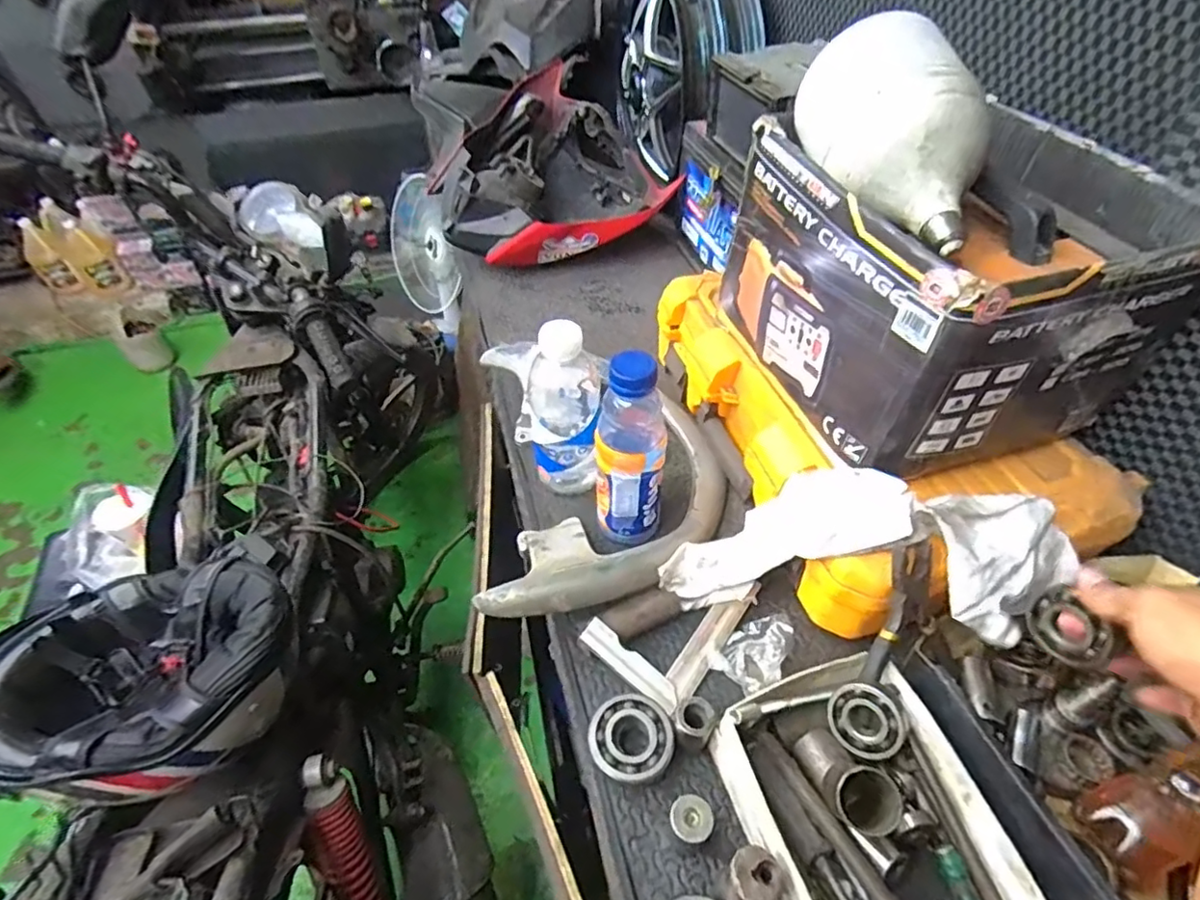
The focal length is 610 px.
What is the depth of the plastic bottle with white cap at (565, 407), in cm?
62.6
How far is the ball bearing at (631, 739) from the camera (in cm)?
48.6
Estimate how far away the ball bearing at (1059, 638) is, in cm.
42.5
